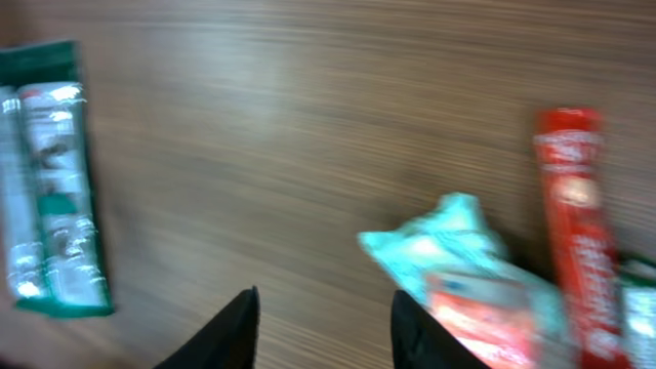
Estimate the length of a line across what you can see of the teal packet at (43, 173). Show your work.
True size: about 29.3 cm
Edge pixels: (27, 46), (63, 317)
Size in the image = sqrt((63 - 27)^2 + (317 - 46)^2) = 273 px
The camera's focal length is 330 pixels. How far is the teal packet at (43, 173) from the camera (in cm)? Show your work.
Depth = focal length * true size / size in the image = 330 * 29.3 / 273 = 35.4 cm
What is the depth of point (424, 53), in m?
0.22
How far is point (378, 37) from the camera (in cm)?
22.9
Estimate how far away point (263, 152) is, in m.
0.27
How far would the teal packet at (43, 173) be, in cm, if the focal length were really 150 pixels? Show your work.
Depth = focal length * true size / size in the image = 150 * 29.3 / 273 = 16.1 cm
